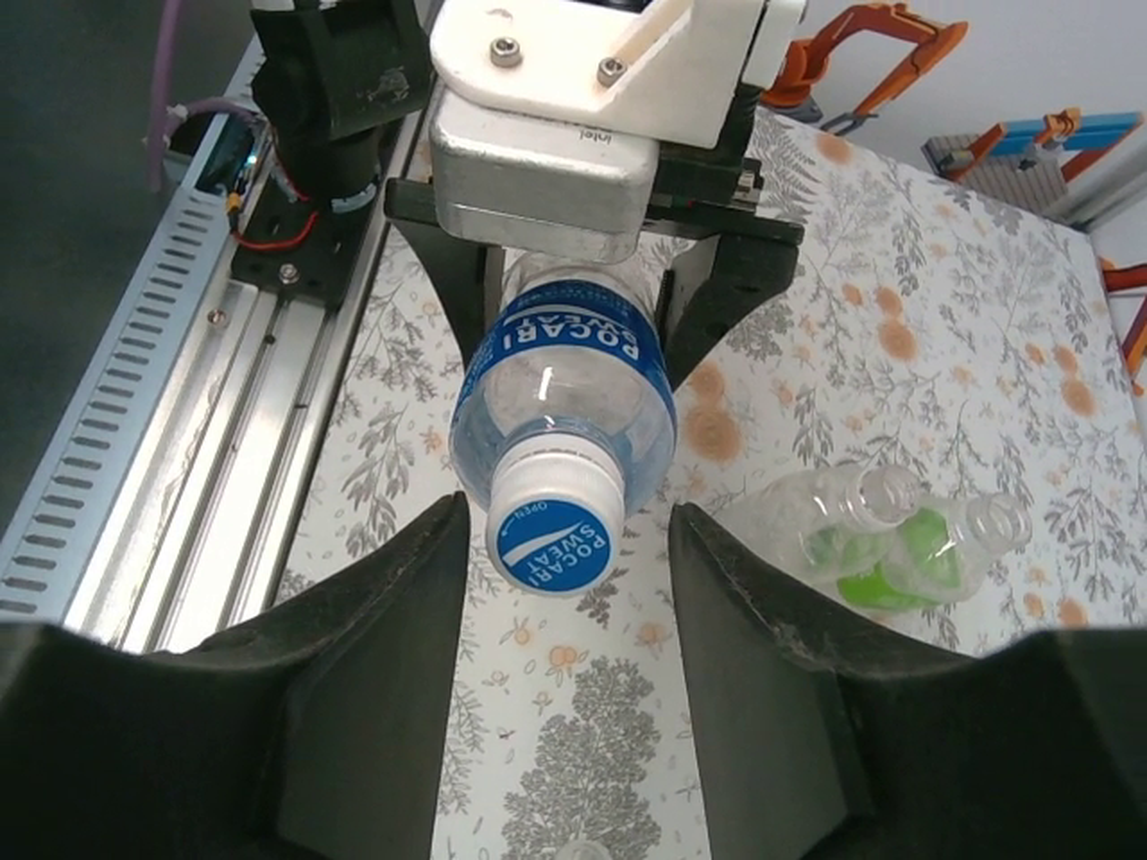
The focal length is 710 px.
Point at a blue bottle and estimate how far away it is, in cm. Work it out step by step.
Pixel: (570, 368)
Edges: (452, 422), (676, 430)
Apparent size = √((676 - 452)² + (430 - 422)²) = 224 px
True size ≈ 5.9 cm
Distance = focal length × true size / apparent size = 710 × 5.9 / 224 = 18.7 cm
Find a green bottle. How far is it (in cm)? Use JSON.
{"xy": [922, 552], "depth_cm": 37.5}
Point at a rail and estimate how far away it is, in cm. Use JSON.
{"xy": [199, 359], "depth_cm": 41.7}
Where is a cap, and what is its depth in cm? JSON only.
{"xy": [552, 540], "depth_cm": 15.0}
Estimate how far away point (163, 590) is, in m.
0.363
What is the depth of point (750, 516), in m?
0.476
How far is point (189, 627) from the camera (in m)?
0.361
